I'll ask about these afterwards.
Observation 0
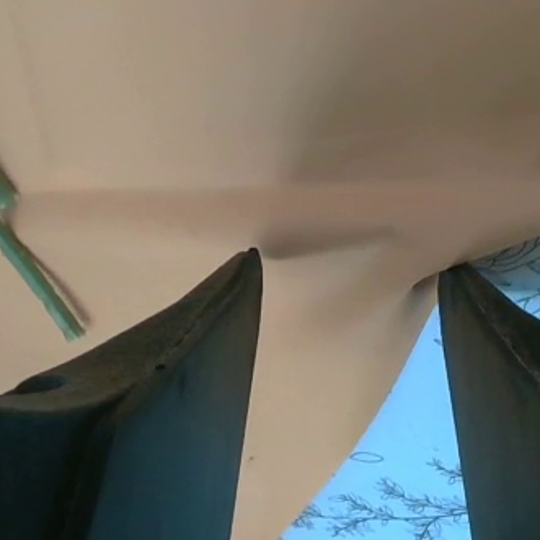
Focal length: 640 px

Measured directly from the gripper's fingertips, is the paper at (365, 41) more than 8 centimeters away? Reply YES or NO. NO
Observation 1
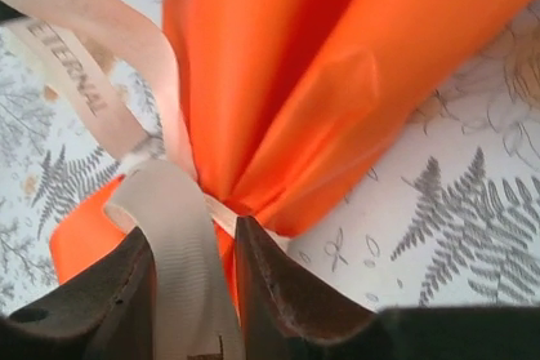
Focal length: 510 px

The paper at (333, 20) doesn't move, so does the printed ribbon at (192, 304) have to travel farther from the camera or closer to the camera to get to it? farther
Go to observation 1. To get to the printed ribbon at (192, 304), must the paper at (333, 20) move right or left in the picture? left
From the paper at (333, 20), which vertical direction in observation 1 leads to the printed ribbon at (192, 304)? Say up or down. down
